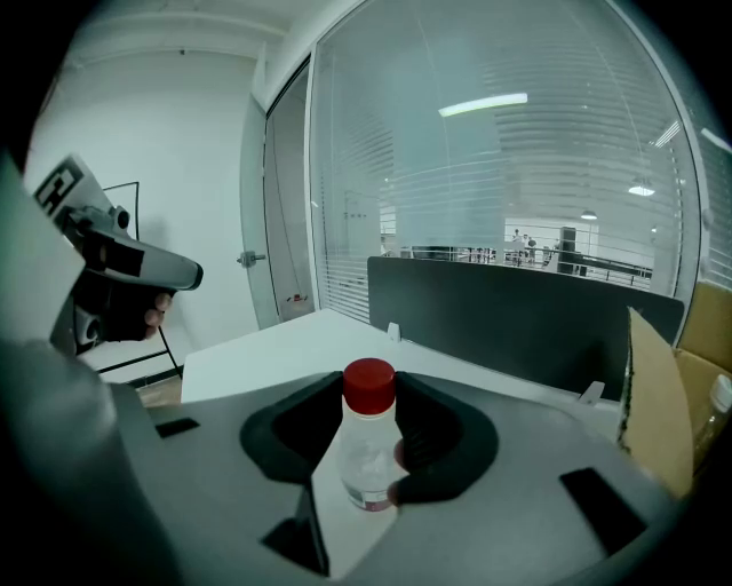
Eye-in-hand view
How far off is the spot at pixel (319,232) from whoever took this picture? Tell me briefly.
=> The depth of the spot at pixel (319,232) is 77.7 cm.
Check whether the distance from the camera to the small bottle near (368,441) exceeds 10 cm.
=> yes
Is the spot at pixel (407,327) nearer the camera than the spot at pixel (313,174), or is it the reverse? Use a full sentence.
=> When the spot at pixel (407,327) and the spot at pixel (313,174) are compared by distance to the camera, the closer is the spot at pixel (407,327).
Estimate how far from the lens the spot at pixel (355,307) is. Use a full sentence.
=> The distance from the camera to the spot at pixel (355,307) is 69.4 cm.
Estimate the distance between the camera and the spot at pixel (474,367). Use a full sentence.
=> The photo places the spot at pixel (474,367) at a depth of 35.5 cm.
